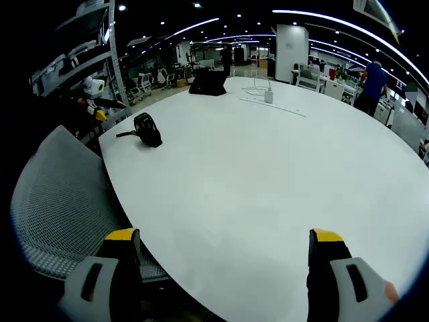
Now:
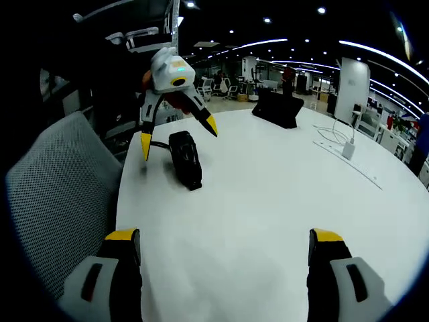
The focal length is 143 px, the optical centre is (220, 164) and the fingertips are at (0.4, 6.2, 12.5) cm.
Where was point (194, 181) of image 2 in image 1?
[156, 141]
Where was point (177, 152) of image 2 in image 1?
[142, 125]
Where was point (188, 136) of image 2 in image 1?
[146, 114]
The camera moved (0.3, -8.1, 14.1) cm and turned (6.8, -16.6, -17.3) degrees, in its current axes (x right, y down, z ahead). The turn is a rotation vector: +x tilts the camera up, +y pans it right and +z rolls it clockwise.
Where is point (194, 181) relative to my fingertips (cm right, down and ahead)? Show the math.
Same point in image 1: (156, 141)
Lens distortion: too large to triangulate
Estimated depth ≈ 25.7 cm
Right of the camera = (x − centre x) × depth ÷ focal length = (194 − 220) × 25.7 ÷ 143 = -4.7 cm
Down from the camera = (y − centre y) × depth ÷ focal length = (181 − 164) × 25.7 ÷ 143 = 3.1 cm
From the fingertips = (right, down, depth) − fingertips = (-4.7, 3.1, 25.7) − (0.4, 6.2, 12.5) = (-5.1, -3.1, 13.2) cm
Is that point where the fingertips would close? no
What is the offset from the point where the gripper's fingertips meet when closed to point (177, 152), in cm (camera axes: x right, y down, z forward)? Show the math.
Same point in image 1: (142, 125)
Lens distortion: too large to triangulate
Estimated depth ≈ 24.3 cm
Right of the camera = (x − centre x) × depth ÷ focal length = (177 − 220) × 24.3 ÷ 143 = -7.3 cm
Down from the camera = (y − centre y) × depth ÷ focal length = (152 − 164) × 24.3 ÷ 143 = -2.0 cm
From the fingertips = (right, down, depth) − fingertips = (-7.3, -2.0, 24.3) − (0.4, 6.2, 12.5) = (-7.7, -8.2, 11.8) cm
Is that point where the fingertips would close? no
